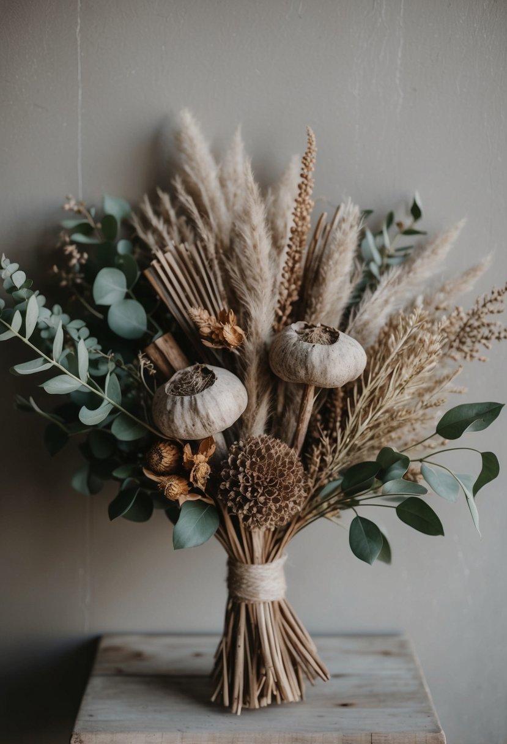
Query: What's the 3D distance the twine wrap @ 256,581 to the wooden stem bundle @ 261,638 (centimetres)?
Result: 4.5 cm
Query: The twine wrap — depth (centimetres)?
Result: 75.8 cm
Query: What's the depth of the wooden stem bundle in this frame (centimetres)?
Result: 75.0 cm
Query: Of the spot at 73,88 and the green leaf @ 468,419, which lies nearer to the camera?
Result: the green leaf @ 468,419
Query: Camera-to-dried poppy pod @ 315,363 range (centimetres)?
Result: 69.0 cm
Query: Depth reading at the spot at 217,60 (centimetres)?
Result: 83.5 cm
Query: What distance is the spot at 163,116 from the camera at (centimetres)?
Result: 84.0 cm
Query: distance from camera to the spot at 399,616 (centimetres)?
Result: 88.2 cm
